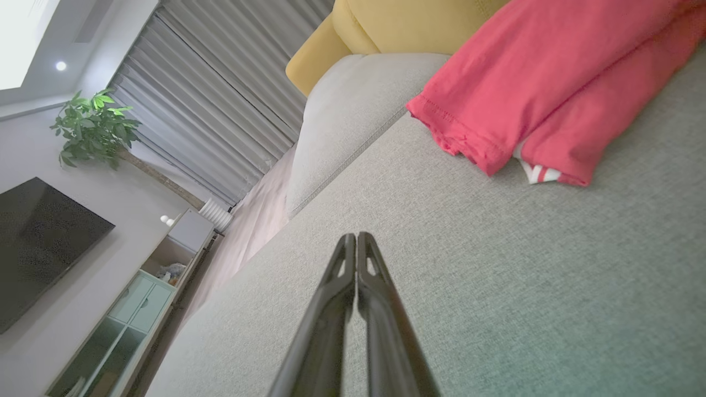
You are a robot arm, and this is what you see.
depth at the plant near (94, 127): 2.6 meters
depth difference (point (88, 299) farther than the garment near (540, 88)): 1.8 meters
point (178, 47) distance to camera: 3.0 meters
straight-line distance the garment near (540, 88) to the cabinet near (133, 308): 2.5 meters
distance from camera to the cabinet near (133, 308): 1.9 meters
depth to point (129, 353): 1.8 meters
